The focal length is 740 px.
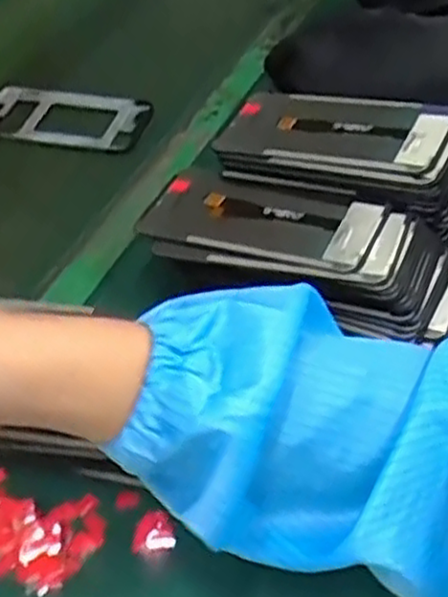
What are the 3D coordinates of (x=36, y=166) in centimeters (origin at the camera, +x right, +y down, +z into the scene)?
(-16.5, -11.6, 66.5)

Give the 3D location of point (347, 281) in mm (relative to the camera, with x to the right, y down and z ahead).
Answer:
(72, -10, 428)

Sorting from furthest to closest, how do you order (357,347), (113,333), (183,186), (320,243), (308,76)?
1. (308,76)
2. (183,186)
3. (320,243)
4. (357,347)
5. (113,333)

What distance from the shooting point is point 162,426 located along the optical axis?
0.946ft

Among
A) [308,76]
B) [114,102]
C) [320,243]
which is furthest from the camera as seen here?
[114,102]

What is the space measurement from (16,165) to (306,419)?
453 mm

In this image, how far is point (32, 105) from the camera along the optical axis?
72.5 centimetres

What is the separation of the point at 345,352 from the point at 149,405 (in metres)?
0.096

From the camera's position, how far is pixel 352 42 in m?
0.557

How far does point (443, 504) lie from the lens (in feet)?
1.061

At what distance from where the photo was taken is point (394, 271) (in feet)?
1.390

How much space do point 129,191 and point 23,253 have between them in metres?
0.103

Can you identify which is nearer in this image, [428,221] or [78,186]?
[428,221]

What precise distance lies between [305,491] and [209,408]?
79 mm

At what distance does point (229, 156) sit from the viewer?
0.507 m

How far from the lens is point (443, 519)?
326mm

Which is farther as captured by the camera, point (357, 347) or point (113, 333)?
point (357, 347)

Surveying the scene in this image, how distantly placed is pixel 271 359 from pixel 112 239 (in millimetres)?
321

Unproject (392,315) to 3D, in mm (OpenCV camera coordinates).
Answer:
(99, 10, 428)

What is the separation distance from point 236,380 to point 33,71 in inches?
23.10

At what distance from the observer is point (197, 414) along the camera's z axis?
0.909ft

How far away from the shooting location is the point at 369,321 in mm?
440

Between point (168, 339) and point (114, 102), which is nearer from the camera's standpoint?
point (168, 339)
